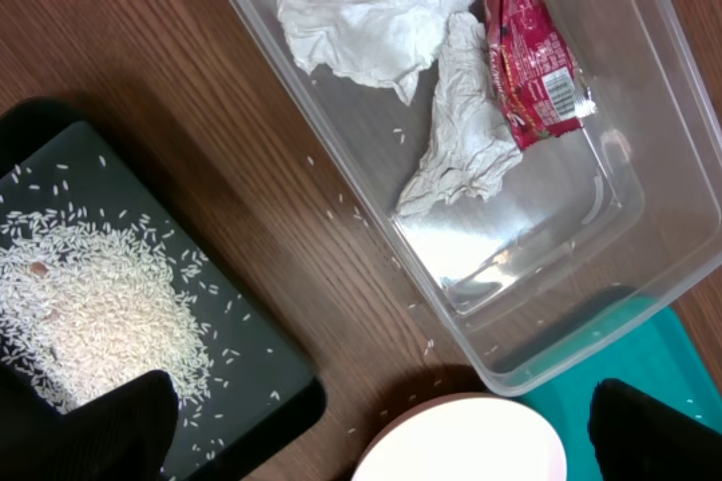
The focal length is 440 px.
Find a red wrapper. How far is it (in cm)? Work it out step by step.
Location: (534, 66)
Opposite edges: (493, 78), (570, 54)
Span in the image = sqrt((570 - 493)**2 + (78 - 54)**2) = 81 px
Actual span ~ 5.4 cm
Distance from the camera = focal length * actual span / span in the image = 440 * 5.4 / 81 = 29.3 cm
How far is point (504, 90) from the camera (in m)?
0.283
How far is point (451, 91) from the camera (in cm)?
29.4
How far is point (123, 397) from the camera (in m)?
0.077
